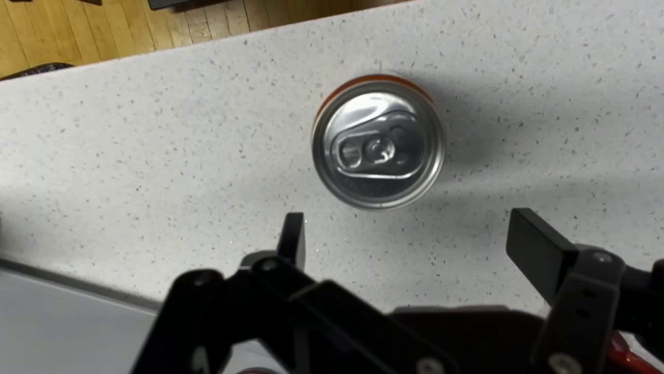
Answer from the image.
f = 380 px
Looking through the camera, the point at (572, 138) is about 0.243 metres away.
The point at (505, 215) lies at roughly 0.263 metres from the camera.
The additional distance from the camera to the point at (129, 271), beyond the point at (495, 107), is 0.063 metres.
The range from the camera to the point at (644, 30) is 0.220 metres.
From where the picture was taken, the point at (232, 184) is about 0.273 metres away.
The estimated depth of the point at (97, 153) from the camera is 0.275 metres.
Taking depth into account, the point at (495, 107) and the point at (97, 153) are 0.276 metres apart.
